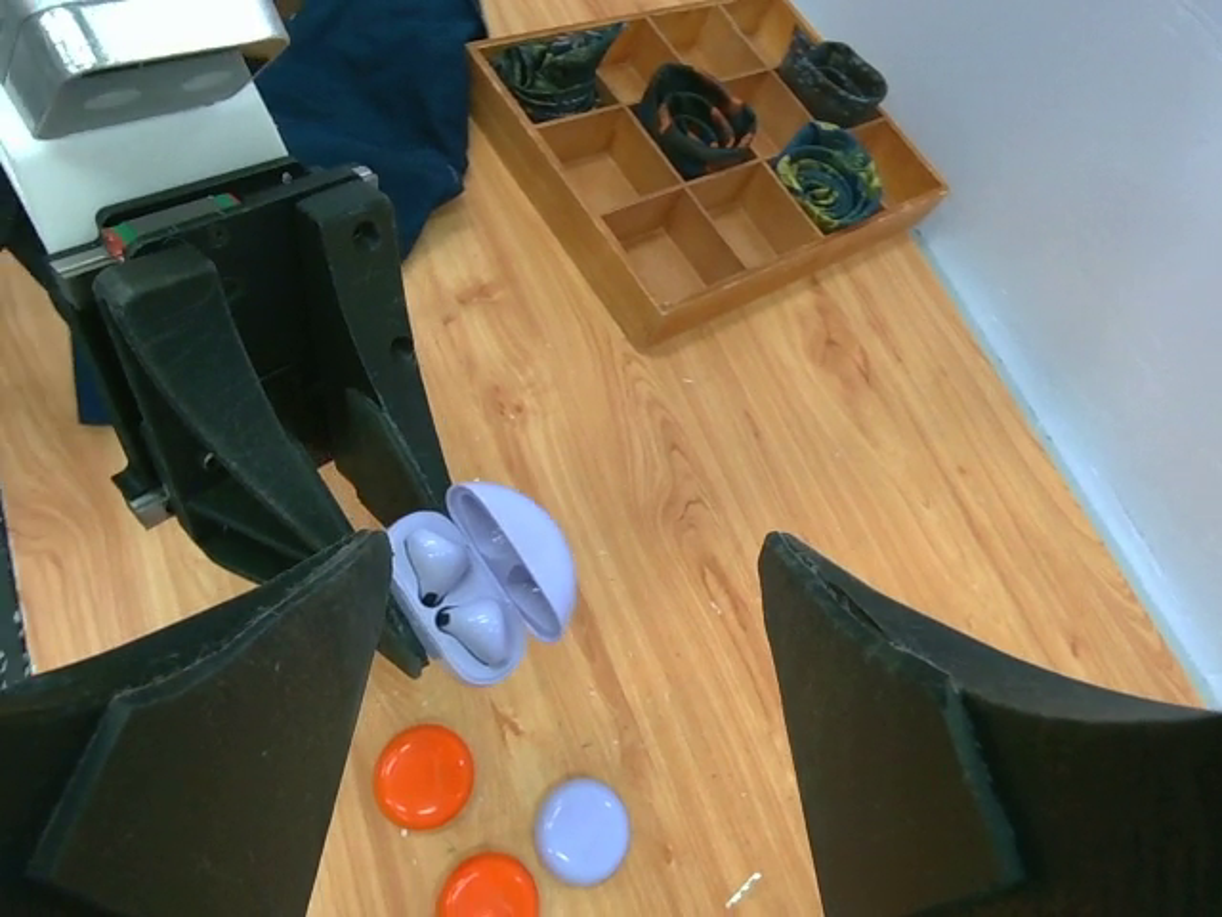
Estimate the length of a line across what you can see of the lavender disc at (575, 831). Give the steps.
Physical size ≈ 4.8 cm
Endpoints: (535, 831), (629, 831)
Size in pixels = 629 − 535 = 94 px
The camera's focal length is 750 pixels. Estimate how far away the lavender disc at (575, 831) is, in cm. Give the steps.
Depth = focal length × physical size / size in pixels = 750 × 4.8 / 94 = 38.3 cm
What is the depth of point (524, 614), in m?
0.19
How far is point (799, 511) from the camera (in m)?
0.52
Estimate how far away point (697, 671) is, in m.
0.45
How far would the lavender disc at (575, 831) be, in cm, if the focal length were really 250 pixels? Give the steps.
Depth = focal length × physical size / size in pixels = 250 × 4.8 / 94 = 12.8 cm
